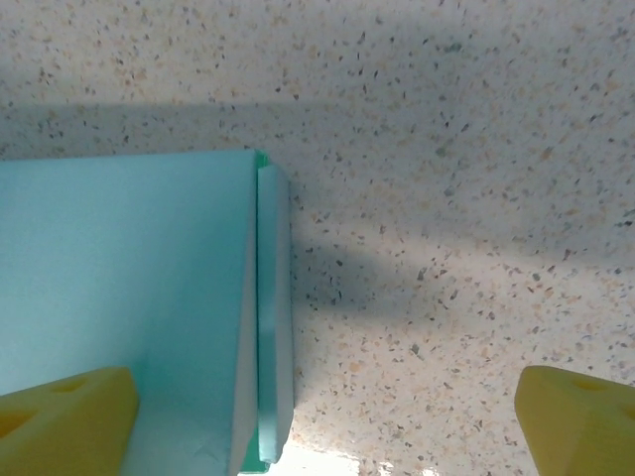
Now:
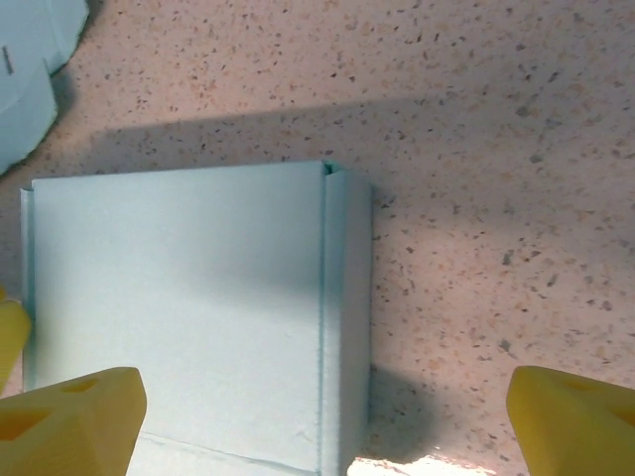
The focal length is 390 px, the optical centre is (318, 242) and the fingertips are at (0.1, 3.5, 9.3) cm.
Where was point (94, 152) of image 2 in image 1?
out of view
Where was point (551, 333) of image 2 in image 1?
[451, 338]
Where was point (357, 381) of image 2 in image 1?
[286, 383]
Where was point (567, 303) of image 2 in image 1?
[463, 313]
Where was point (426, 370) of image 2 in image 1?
[347, 372]
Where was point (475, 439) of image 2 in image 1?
[386, 431]
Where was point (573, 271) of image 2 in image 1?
[470, 287]
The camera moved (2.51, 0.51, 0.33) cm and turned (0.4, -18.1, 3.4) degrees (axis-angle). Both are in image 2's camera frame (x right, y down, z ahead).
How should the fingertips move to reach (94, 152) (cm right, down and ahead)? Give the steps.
Match in image 1: out of view, so can't triangulate
Estimated depth: about 21.4 cm
Right of the camera: about -12.5 cm
Down from the camera: about -5.0 cm
Offset = (right, down, depth) - fingertips = (-12.5, -5.0, 21.4) - (0.1, 3.5, 9.3) = (-12.6, -8.5, 12.1) cm
Is that point where the fingertips would close? no
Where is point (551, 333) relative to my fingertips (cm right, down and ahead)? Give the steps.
Match in image 1: (451, 338)
Lens distortion: small
Corrected for the turn = (451, 338) rotated by (-0.4, 18.1, -3.4) degrees = (619, 345)
Shift in x = 619 - 551 = 68 px
Pixels from centre = 619 - 318 = 301 px
Depth = (focal length * move right - pixels from centre * move ahead) / shift = (390 * 2.51 - 301 * 0.33) / 68 = (978.9 - 99.33) / 68 = 879.57 / 68 = 12.9 cm
Right of the camera = (x - centre x) * depth / focal length = (551 - 318) * 12.9 / 390 = 7.7 cm
Down from the camera = (y - centre y) * depth / focal length = (333 - 242) * 12.9 / 390 = 3.0 cm
Offset = (right, down, depth) - fingertips = (7.7, 3.0, 12.9) - (0.1, 3.5, 9.3) = (7.6, -0.5, 3.6) cm
Is that point where the fingertips would close? no
